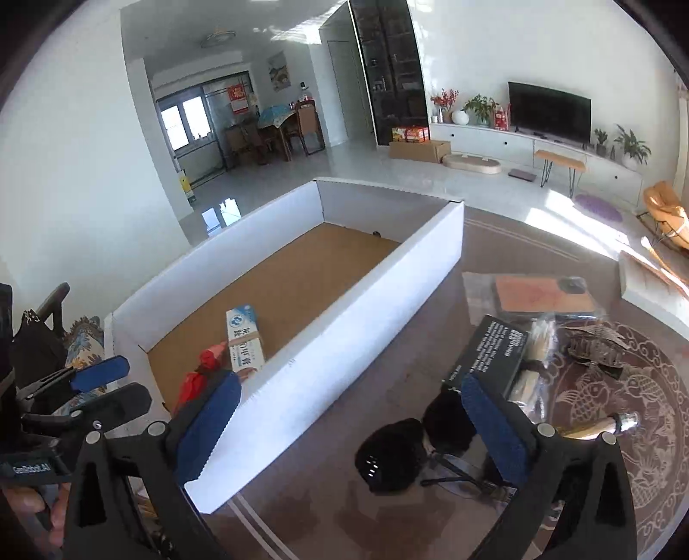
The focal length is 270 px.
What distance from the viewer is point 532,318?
0.871 feet

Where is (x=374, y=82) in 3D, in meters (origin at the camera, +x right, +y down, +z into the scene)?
(0.331, -2.781, 2.627)

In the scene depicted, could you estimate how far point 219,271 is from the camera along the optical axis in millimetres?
402

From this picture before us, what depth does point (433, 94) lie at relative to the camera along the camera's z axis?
2.317m

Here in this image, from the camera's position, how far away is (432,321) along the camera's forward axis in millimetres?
307

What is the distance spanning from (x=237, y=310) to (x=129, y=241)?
5.773 feet

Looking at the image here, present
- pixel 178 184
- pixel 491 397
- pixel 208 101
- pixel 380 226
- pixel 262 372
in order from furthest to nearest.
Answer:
1. pixel 208 101
2. pixel 178 184
3. pixel 380 226
4. pixel 262 372
5. pixel 491 397

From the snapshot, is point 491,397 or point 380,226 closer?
point 491,397

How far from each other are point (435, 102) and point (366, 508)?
3430mm

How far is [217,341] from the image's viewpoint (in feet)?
1.116

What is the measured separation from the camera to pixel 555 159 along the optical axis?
1582 millimetres

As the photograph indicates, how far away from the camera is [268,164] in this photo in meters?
3.894

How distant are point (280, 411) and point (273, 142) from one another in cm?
463.7

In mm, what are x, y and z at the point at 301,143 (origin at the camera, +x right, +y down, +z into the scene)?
(-779, -2452, 3711)

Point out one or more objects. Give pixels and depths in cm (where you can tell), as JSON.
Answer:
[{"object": "brush", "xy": [603, 427]}, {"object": "carton", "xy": [246, 339], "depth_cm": 29.7}, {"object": "white book", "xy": [650, 280]}, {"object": "black box", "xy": [499, 353], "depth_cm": 21.7}, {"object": "patterned tablecloth", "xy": [387, 365], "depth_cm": 27.4}, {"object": "dark patterned packet", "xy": [594, 344]}]

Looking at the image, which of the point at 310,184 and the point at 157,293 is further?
the point at 310,184

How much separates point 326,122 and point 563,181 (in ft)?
11.602

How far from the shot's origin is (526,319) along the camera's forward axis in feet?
0.883
